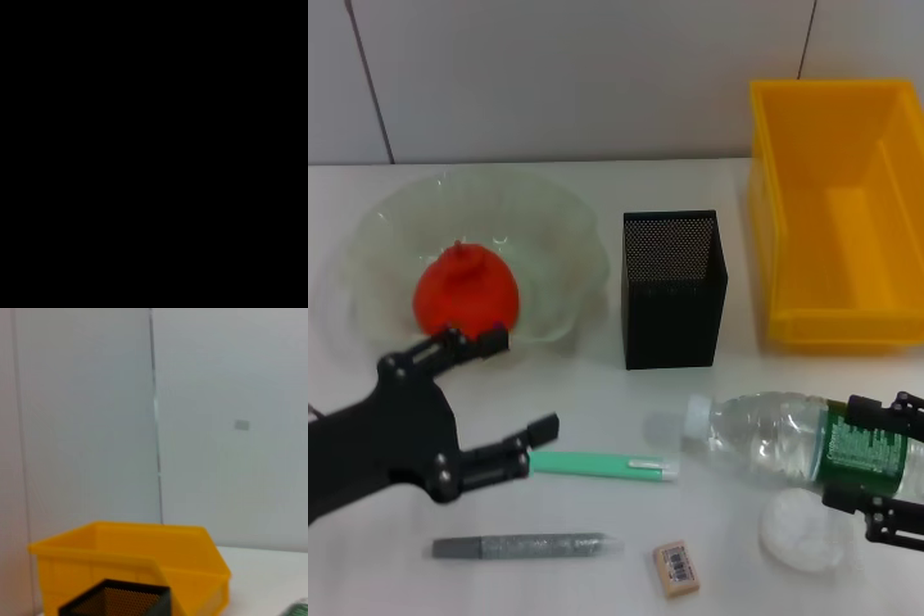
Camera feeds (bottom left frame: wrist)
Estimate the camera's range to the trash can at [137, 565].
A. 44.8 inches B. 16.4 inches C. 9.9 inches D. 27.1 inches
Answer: B
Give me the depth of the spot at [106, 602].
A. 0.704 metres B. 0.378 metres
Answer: B
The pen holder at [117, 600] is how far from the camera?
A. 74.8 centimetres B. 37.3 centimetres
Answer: B
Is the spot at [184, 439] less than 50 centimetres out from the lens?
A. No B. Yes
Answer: A
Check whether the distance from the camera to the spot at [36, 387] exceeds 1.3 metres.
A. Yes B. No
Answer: B
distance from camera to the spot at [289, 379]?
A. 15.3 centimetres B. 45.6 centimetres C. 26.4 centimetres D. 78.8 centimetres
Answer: D
